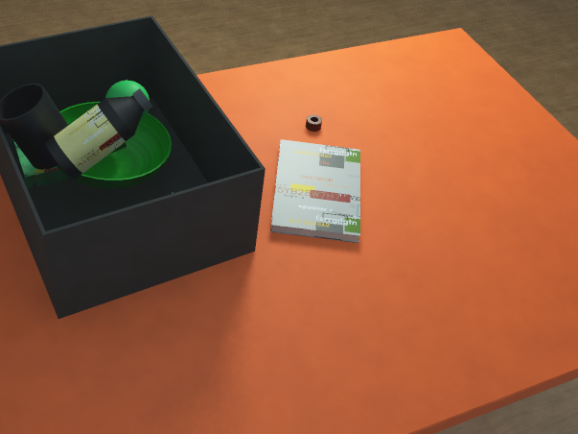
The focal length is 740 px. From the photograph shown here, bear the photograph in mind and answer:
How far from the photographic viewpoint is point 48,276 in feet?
3.098

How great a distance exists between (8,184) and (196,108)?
30.5 centimetres

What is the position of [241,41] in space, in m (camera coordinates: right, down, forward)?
(-0.182, -0.664, 2.794)

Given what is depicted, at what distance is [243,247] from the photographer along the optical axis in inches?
42.95

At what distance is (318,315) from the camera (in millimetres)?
1046

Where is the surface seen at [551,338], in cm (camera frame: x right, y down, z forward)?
(37.1, 17.1, 106.6)

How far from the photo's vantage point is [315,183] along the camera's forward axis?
1.204 meters

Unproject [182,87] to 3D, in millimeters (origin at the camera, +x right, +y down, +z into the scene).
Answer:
(-170, -206, 1172)

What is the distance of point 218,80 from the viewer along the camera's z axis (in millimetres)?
1392

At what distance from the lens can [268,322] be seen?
1.028m

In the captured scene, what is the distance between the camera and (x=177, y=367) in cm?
96.2

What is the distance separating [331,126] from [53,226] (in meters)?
0.522

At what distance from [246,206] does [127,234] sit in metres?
0.175

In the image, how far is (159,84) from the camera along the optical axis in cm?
127.2

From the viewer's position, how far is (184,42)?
2.750 meters

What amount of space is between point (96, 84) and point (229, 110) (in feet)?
0.786

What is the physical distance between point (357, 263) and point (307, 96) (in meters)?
0.405

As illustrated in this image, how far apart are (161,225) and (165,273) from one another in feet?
0.336
